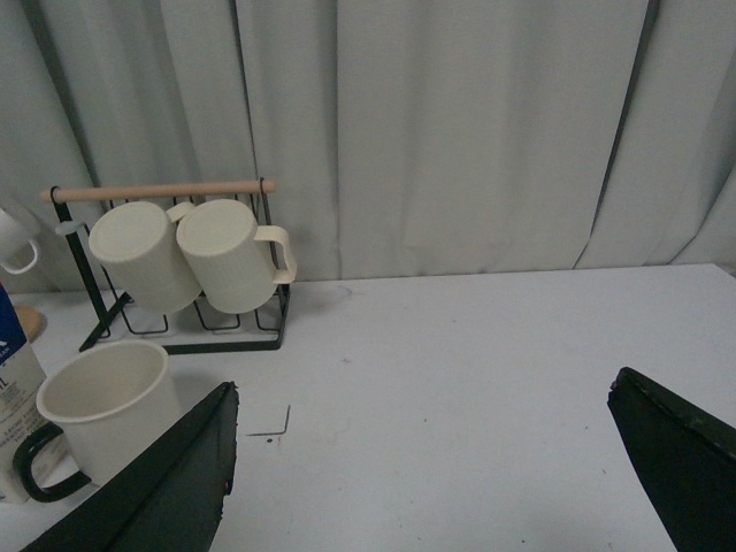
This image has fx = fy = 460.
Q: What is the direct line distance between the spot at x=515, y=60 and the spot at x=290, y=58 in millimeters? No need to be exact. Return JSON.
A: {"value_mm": 240}
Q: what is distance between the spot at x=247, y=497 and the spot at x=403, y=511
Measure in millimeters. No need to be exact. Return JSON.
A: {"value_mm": 124}
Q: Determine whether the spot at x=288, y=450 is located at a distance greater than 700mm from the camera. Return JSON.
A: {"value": false}
